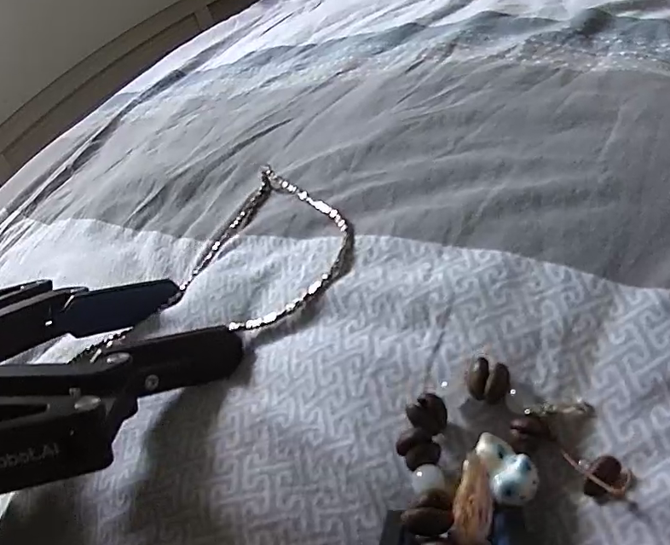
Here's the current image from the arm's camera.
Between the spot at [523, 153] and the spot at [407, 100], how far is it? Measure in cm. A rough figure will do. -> approximately 10 cm
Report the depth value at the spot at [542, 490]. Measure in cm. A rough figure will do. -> approximately 10 cm
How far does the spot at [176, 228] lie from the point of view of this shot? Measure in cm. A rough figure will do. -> approximately 26 cm
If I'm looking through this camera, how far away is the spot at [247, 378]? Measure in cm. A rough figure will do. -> approximately 16 cm
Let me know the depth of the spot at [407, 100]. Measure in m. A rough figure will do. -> approximately 0.27 m
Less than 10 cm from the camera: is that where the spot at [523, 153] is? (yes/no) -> no
